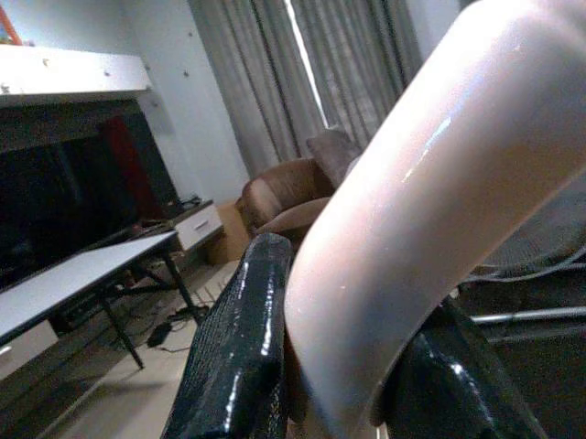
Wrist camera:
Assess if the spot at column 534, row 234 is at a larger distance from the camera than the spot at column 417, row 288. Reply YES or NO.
YES
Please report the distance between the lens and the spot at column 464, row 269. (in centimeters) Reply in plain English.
I'd say 5.9cm.
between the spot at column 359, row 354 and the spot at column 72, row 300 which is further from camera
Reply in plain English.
The spot at column 72, row 300 is the more distant one.
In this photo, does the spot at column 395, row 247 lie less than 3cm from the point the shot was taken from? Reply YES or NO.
NO
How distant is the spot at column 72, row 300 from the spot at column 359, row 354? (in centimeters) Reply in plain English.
It comes to 122.6cm.
